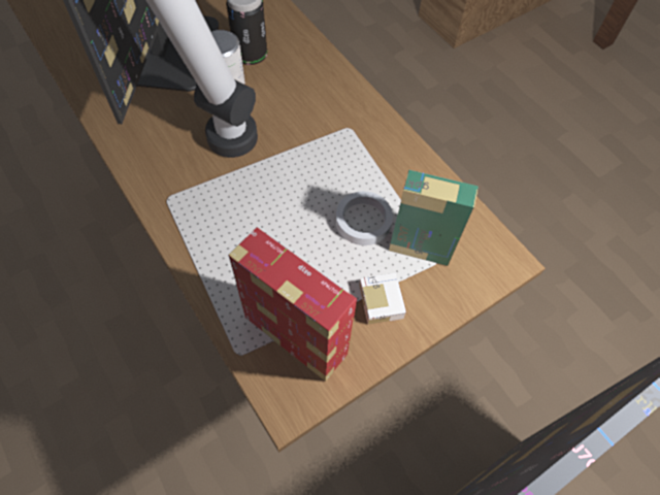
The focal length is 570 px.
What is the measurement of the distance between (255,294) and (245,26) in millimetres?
593

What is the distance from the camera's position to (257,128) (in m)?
1.124

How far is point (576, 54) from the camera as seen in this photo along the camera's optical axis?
213.6 cm

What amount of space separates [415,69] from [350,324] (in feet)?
5.006

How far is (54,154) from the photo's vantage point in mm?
1851

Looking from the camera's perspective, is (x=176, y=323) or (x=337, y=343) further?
(x=176, y=323)

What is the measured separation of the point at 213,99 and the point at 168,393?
0.844 metres

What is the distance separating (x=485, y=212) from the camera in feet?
3.413

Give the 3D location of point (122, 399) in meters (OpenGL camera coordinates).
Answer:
(-0.533, -0.390, -1.474)

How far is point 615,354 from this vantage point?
156.7 centimetres

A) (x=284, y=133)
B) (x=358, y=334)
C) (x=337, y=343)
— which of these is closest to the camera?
(x=337, y=343)

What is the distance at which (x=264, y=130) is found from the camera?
1122 millimetres

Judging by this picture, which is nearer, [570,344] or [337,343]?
[337,343]

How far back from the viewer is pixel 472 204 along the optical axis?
0.823 m

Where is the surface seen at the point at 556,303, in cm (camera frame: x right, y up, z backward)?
(64.5, -16.0, -163.7)

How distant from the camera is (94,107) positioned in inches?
44.85

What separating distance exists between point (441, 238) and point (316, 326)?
30.2 centimetres
